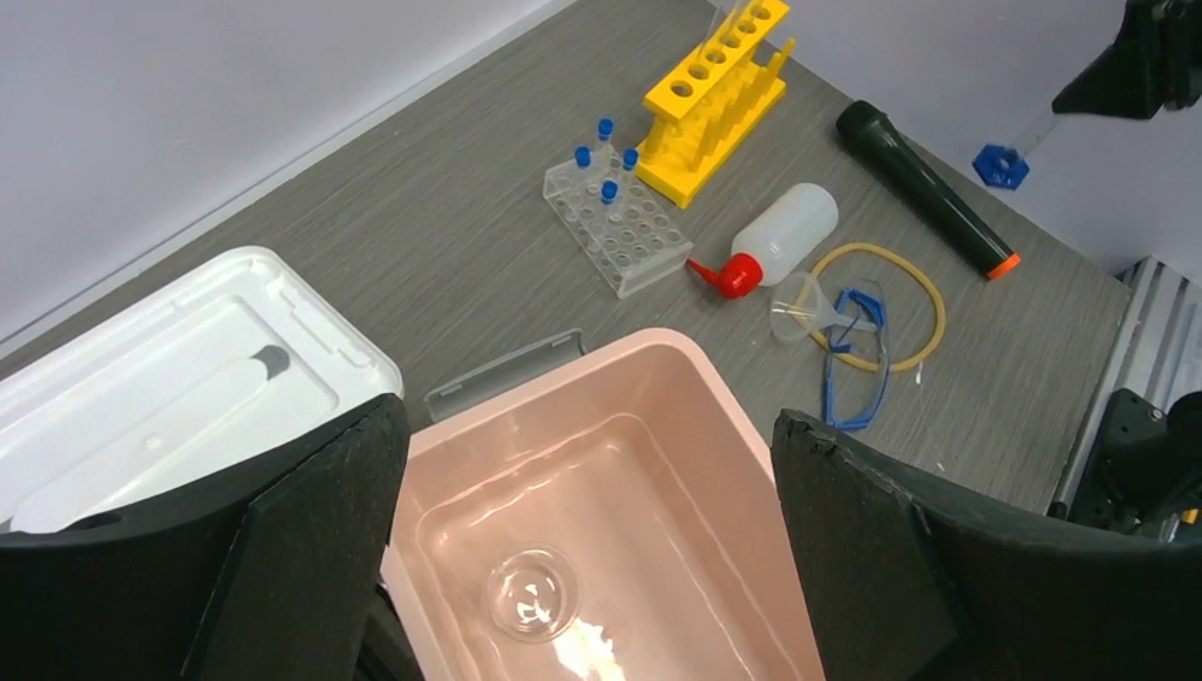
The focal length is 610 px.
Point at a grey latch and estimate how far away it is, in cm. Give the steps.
Position in the image: (545, 355)
Edges: (428, 408), (582, 338)
Span in pixels = √((582 − 428)² + (408 − 338)²) = 169 px
Real span ≈ 10.3 cm
Distance from the camera = focal length × real span ÷ span in pixels = 610 × 10.3 ÷ 169 = 37.2 cm
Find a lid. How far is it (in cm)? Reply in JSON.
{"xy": [231, 362], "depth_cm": 44.7}
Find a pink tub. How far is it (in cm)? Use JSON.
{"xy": [590, 559], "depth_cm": 44.6}
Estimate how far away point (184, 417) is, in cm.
42.2
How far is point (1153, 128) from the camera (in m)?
0.622
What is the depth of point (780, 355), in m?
0.556
